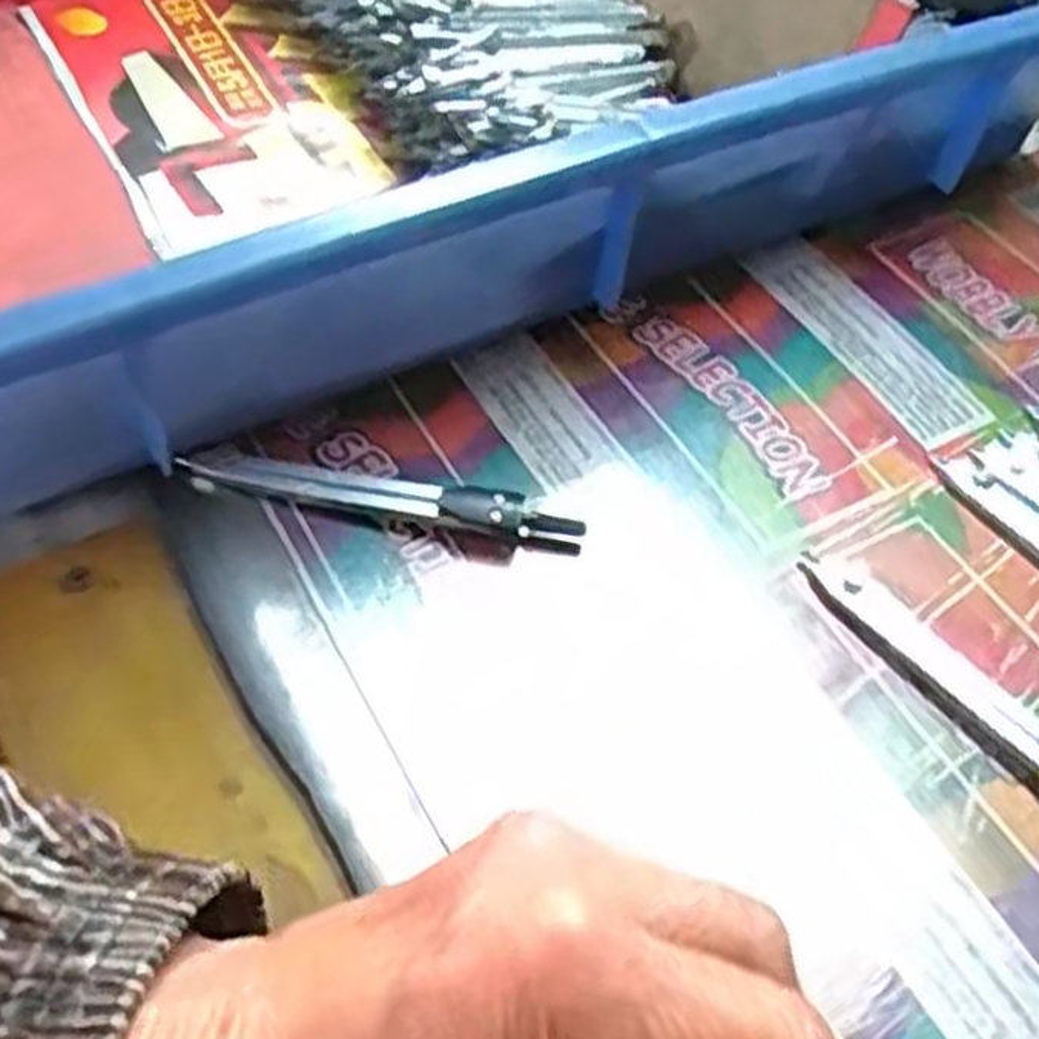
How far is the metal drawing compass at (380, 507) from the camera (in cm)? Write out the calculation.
Opposite edges: (172, 460), (588, 533)
Physical size ≈ 12.0 cm
Size in the image = √((588 - 172)² + (533 - 460)²) = 422 px
Focal length ≈ 1190 px
Distance = focal length · physical size / size in the image = 1190 · 12.0 / 422 = 33.8 cm
